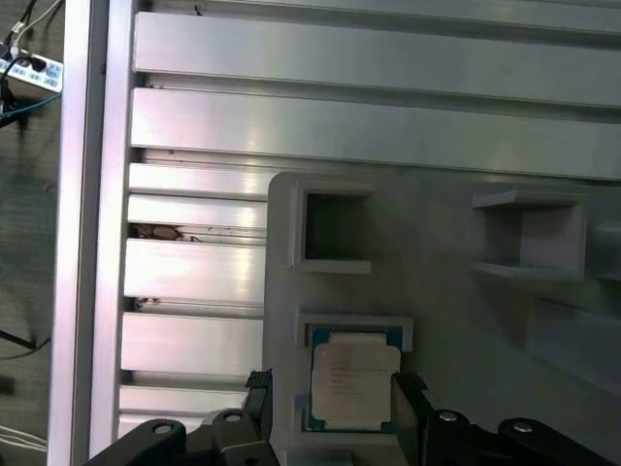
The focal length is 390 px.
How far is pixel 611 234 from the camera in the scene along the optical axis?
19.5 cm

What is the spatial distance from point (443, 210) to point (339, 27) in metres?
0.112

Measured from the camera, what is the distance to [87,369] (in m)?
0.206

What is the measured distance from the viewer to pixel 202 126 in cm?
20.2

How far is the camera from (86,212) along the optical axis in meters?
0.202

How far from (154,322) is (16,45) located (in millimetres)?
1142

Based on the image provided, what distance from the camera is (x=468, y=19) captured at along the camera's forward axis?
20.5cm

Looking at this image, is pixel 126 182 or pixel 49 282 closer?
pixel 126 182

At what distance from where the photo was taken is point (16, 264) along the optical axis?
3.322 ft

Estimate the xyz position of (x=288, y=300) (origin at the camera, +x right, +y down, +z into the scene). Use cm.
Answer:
(-1.1, 3.2, 20.0)

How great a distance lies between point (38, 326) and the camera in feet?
3.348

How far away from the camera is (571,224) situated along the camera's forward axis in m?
0.166

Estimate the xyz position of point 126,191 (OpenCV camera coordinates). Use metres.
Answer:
(-0.098, -0.025, 0.203)

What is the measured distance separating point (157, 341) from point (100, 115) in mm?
125

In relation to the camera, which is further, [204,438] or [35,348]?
[35,348]

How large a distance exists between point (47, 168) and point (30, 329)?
43.4 centimetres

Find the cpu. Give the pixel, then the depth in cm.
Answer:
(352,379), 18.7 cm

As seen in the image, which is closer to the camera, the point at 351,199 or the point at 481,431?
the point at 481,431
